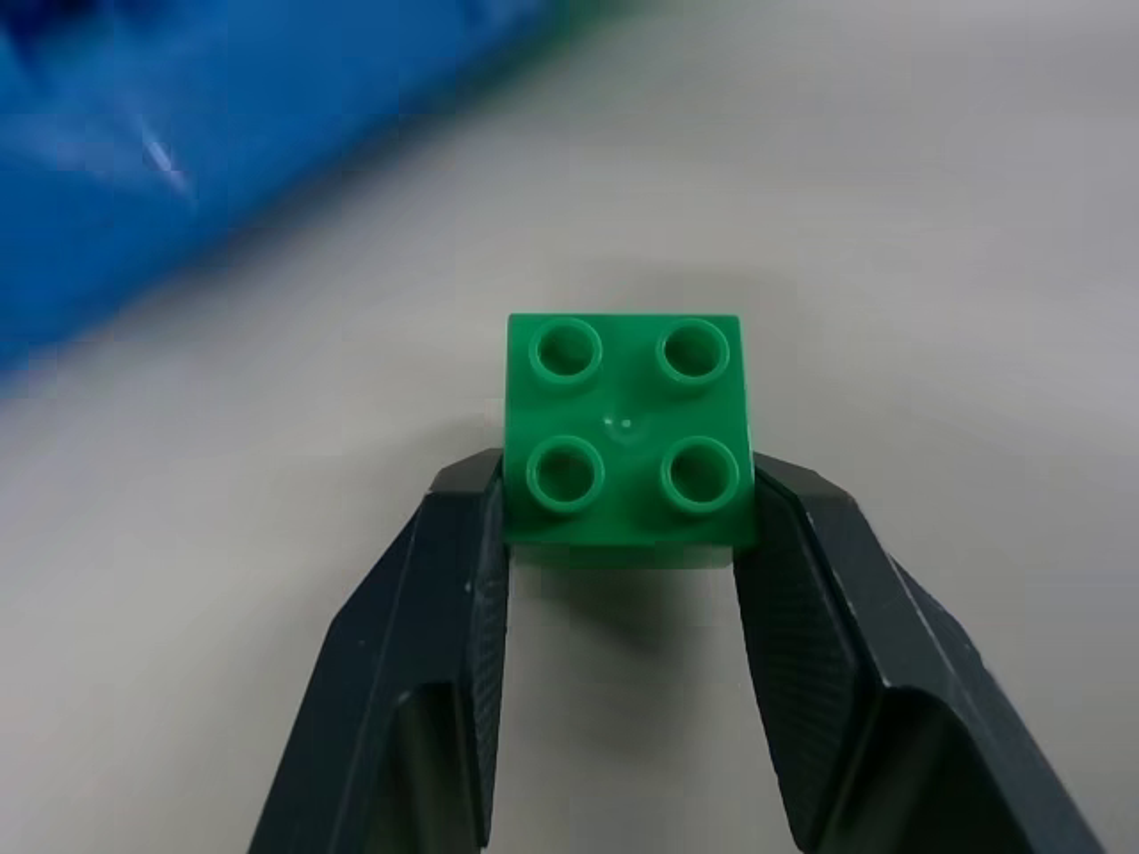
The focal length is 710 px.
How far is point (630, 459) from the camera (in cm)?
9.0
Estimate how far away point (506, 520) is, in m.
0.089
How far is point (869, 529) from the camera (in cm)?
7.3
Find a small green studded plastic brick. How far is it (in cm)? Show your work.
Pixel: (627, 452)
Opposite edges: (506, 430), (748, 430)
Apparent size = 748 - 506 = 242 px
True size ≈ 3.1 cm
Depth = focal length × true size / apparent size = 710 × 3.1 / 242 = 9.1 cm
